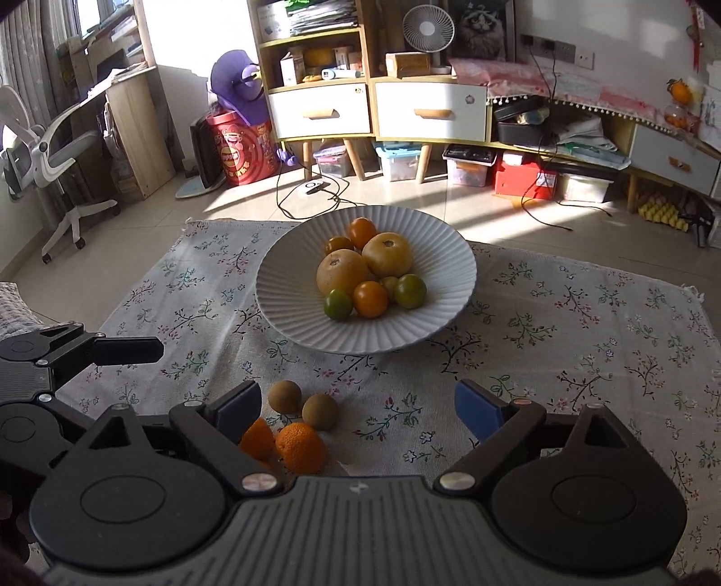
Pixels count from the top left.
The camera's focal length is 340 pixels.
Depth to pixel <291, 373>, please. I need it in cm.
28.0
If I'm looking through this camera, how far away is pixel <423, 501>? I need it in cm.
5.1
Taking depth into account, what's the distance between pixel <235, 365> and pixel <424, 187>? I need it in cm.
103.8
